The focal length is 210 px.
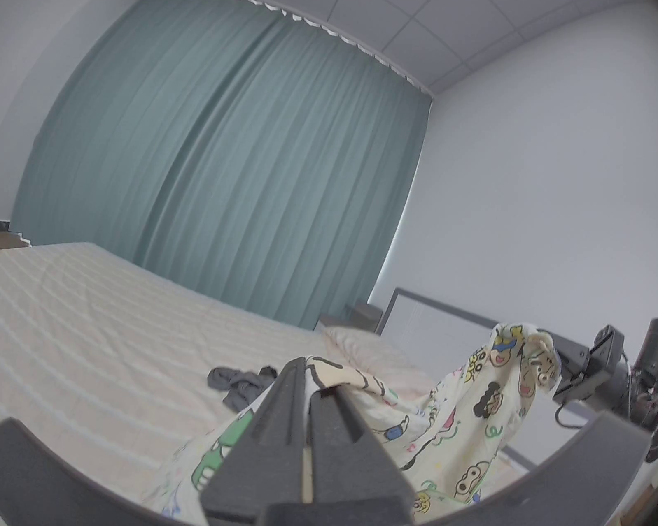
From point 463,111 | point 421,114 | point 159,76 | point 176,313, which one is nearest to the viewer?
point 176,313

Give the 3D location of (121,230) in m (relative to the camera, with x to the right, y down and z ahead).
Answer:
(-1.435, -0.206, 1.062)

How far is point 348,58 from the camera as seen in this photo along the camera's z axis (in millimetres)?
1474

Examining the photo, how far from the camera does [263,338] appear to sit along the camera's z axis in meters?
0.90

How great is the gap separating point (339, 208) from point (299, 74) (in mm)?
1183

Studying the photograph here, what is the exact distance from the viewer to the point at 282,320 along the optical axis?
1562mm

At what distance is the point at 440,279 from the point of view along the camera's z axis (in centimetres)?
124.2

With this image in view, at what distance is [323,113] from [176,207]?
1.33 m

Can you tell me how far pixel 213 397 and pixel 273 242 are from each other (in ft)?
3.77

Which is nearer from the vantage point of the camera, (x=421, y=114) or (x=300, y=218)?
(x=300, y=218)

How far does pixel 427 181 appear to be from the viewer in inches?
64.92

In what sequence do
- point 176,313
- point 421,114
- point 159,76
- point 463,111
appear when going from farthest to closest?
point 421,114 > point 463,111 > point 159,76 > point 176,313

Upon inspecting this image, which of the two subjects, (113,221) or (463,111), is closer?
(113,221)

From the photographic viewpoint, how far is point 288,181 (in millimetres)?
1446

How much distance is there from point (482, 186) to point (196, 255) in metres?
1.92

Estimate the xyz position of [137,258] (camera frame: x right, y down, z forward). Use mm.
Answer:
(-1314, -10, 1128)

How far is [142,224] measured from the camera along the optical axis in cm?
111.7

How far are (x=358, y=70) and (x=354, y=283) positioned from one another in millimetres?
1951

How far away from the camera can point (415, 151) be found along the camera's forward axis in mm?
1828

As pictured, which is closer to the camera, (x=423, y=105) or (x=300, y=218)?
(x=300, y=218)

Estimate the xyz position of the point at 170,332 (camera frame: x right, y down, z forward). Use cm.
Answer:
(-51.9, 24.2, 57.6)

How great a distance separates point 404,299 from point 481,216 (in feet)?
2.36

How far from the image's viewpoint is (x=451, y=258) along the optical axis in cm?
122.4
